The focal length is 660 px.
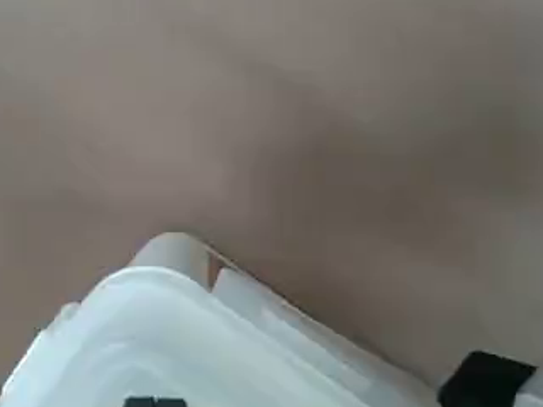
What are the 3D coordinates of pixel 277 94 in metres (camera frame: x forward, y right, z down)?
(0.278, 0.002, -0.045)

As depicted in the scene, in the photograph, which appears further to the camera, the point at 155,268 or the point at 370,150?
the point at 370,150

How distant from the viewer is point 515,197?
0.291 m

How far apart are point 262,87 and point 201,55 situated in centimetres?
2.9

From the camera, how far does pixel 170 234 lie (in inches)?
10.99

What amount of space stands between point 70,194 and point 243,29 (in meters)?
0.101

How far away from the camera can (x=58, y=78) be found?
27.0 cm

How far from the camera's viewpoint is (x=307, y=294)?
0.954 ft

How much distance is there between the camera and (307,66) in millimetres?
277

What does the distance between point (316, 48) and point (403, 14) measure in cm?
3.7

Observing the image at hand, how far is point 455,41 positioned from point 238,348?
17.1 centimetres

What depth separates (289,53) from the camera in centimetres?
27.6

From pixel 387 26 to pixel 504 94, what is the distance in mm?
56

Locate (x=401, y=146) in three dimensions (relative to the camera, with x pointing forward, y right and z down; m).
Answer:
(0.284, 0.053, -0.024)

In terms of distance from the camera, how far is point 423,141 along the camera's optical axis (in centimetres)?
28.5

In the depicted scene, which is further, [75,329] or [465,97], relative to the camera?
[465,97]

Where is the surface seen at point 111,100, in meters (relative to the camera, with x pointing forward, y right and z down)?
(0.273, -0.068, -0.043)

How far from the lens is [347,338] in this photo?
29.4 centimetres

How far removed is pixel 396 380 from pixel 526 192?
96mm

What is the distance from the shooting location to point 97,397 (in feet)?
0.498

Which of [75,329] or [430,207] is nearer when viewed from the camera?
[75,329]
